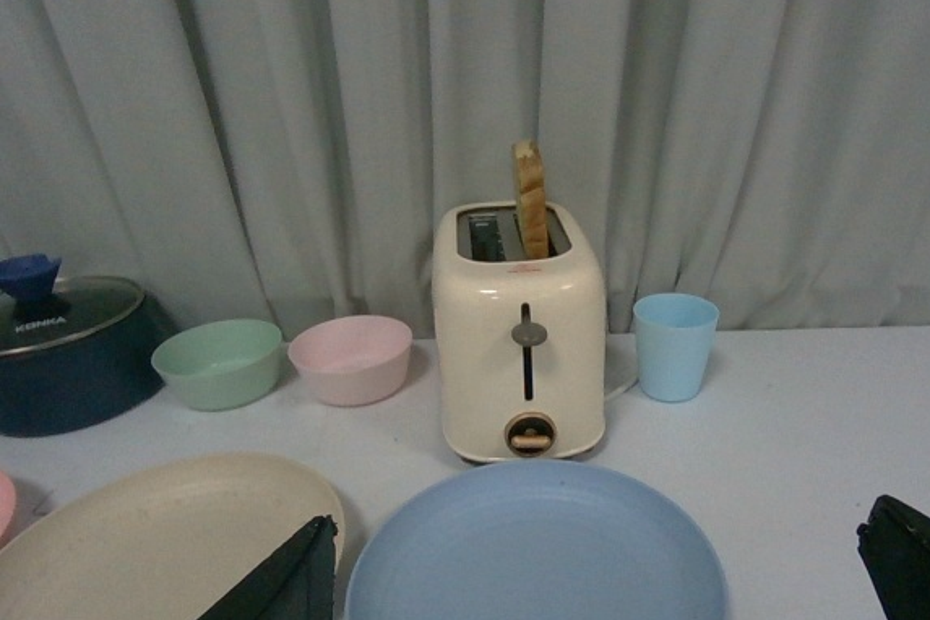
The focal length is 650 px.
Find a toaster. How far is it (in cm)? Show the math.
Pixel: (516, 318)
Edges: (435, 335), (606, 325)
Size in the image = √((606 - 435)² + (335 - 325)²) = 171 px
True size ≈ 12.9 cm
Distance from the camera = focal length × true size / size in the image = 650 × 12.9 / 171 = 49.0 cm
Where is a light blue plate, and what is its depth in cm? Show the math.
Pixel: (536, 606)
Edges: (348, 608), (726, 608)
Size in the image = 726 - 348 = 378 px
True size ≈ 22.2 cm
Distance from the camera = focal length × true size / size in the image = 650 × 22.2 / 378 = 38.2 cm
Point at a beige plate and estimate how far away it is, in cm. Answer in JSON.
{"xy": [106, 578], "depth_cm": 42.6}
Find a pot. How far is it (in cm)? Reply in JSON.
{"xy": [77, 343], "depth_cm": 55.2}
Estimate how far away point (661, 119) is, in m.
0.59
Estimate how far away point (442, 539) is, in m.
0.45
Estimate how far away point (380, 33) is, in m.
0.53
